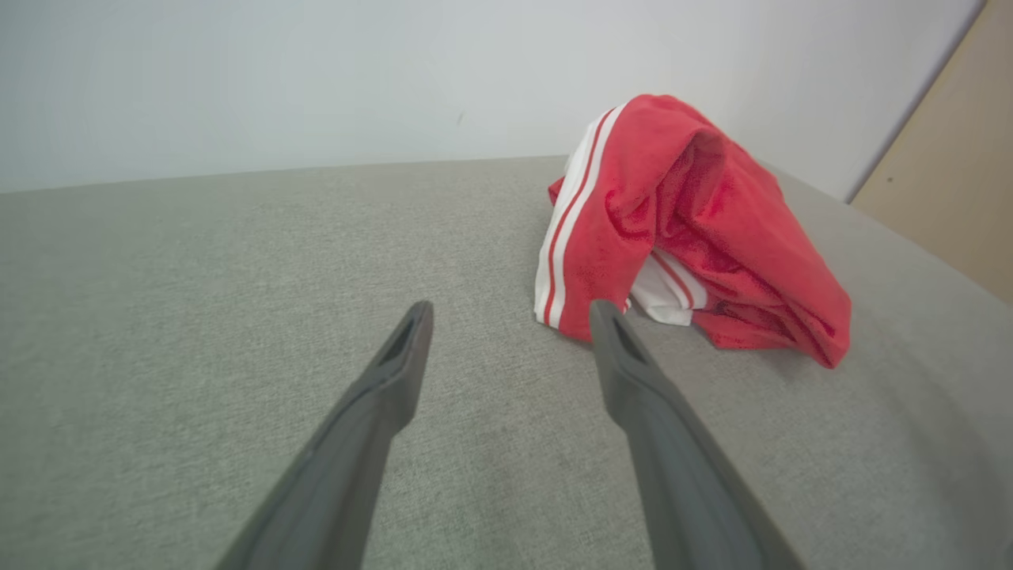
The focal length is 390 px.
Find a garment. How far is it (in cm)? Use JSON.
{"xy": [677, 232], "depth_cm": 21.4}
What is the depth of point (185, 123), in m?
0.429
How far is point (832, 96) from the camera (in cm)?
83.6
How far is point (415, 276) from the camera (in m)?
0.246
